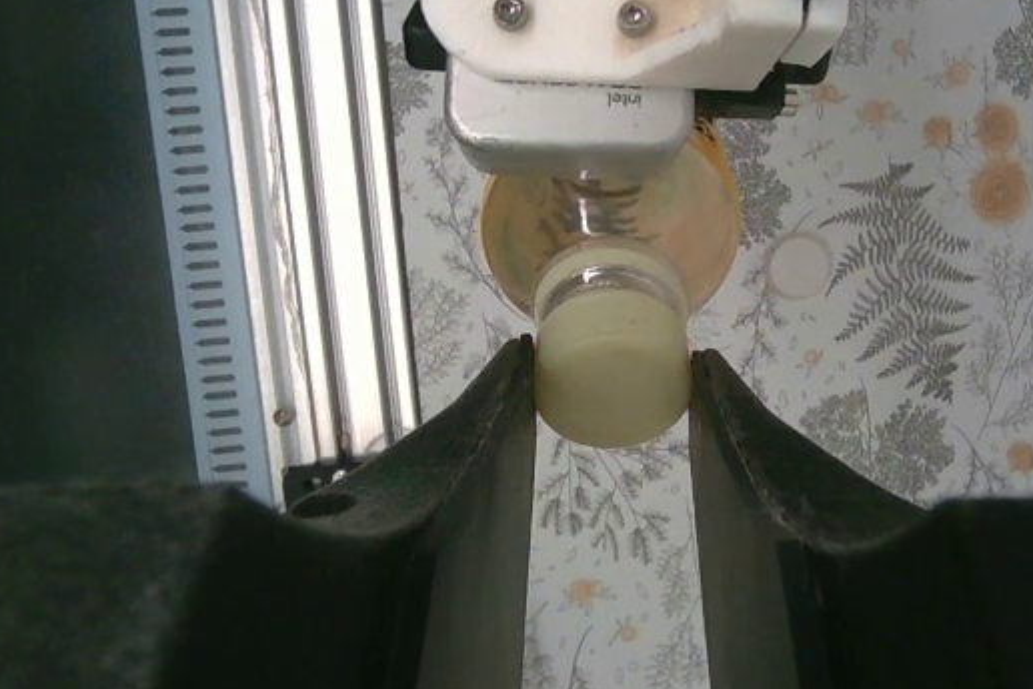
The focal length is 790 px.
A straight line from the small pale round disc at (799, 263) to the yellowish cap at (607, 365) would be 37.2 centimetres long.
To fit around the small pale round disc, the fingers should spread 3.8 centimetres.
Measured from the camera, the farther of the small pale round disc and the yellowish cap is the small pale round disc.
